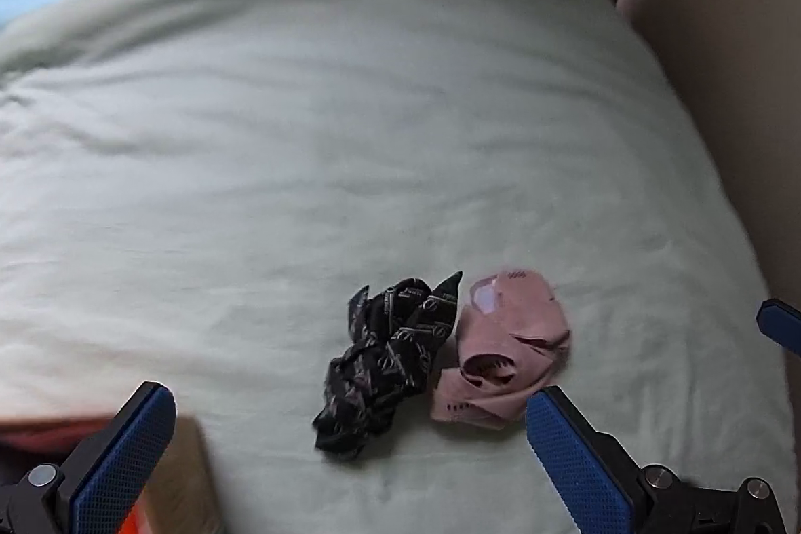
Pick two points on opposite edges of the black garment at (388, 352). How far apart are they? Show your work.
Physical size ≈ 10.5 cm
Opposite edges: (357, 455), (412, 278)
Apparent size = √((412 - 357)² + (455 - 278)²) = 185 px
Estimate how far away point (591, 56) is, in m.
0.340
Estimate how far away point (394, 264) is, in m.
0.266
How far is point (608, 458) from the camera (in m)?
0.071
